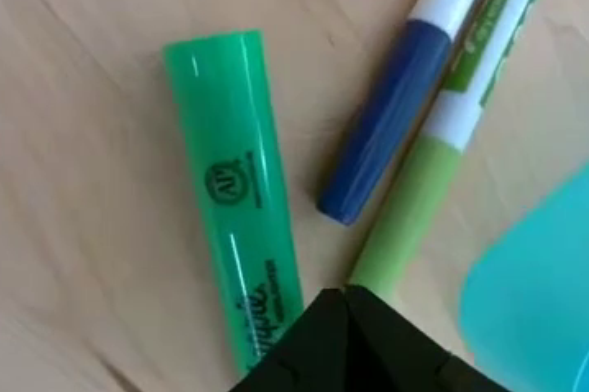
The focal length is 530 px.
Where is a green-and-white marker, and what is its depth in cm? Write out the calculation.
Position in the image: (427, 174)
Endpoints: (440, 92), (482, 112)
Span in the image = √((482 - 440)² + (112 - 92)²) = 47 px
Physical span ≈ 1.1 cm
Distance = focal length · physical span / span in the image = 530 · 1.1 / 47 = 12.4 cm
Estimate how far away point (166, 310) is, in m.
0.115
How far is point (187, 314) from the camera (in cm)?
11.8
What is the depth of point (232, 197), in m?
0.099
